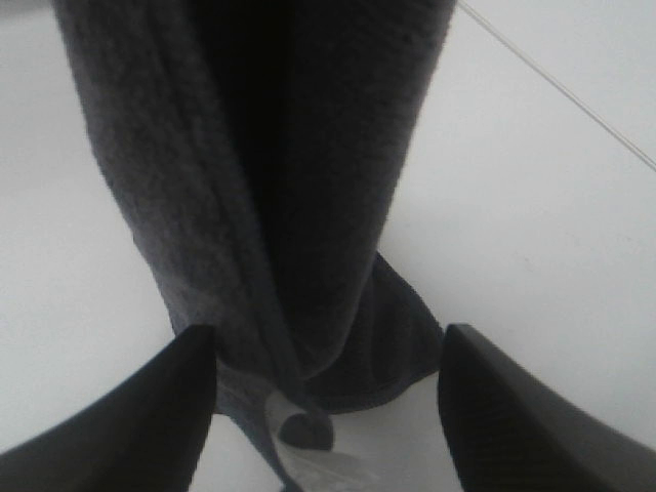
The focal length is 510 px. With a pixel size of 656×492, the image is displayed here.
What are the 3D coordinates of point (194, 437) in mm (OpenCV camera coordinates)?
(-27, 41, 102)

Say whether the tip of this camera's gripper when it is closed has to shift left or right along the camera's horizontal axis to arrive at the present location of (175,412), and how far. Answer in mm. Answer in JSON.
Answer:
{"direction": "left", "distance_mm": 27}

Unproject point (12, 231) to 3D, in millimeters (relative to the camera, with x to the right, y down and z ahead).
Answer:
(-120, 1, 198)

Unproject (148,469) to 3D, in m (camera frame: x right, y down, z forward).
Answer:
(-0.027, 0.036, 0.078)

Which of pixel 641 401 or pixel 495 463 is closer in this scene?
pixel 495 463

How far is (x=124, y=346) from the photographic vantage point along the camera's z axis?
0.19 m

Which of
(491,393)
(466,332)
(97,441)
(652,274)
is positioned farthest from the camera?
(652,274)

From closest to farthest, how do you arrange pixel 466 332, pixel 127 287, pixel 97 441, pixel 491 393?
pixel 97 441 → pixel 491 393 → pixel 466 332 → pixel 127 287

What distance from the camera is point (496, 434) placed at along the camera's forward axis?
0.293ft

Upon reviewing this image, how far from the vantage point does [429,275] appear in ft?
0.73

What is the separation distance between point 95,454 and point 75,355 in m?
0.13

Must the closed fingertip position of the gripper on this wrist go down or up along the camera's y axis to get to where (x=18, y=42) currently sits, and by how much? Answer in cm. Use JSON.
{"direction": "up", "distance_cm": 11.7}

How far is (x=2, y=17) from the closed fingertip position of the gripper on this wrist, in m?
0.24

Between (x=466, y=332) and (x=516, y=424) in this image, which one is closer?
(x=516, y=424)

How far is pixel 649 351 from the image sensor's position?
0.736ft

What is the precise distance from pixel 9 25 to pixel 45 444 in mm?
239

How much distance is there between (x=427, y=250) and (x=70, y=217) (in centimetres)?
14.9

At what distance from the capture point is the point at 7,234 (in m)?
0.20

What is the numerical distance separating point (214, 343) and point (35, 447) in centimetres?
4.8

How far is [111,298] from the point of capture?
0.19m

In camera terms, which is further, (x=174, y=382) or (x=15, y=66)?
(x=15, y=66)

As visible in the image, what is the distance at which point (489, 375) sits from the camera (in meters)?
0.09

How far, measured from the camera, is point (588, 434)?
0.07 m

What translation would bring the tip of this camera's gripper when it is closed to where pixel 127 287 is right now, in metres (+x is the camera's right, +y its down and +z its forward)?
(-0.076, -0.009, 0.075)

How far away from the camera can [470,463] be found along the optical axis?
10.2 centimetres
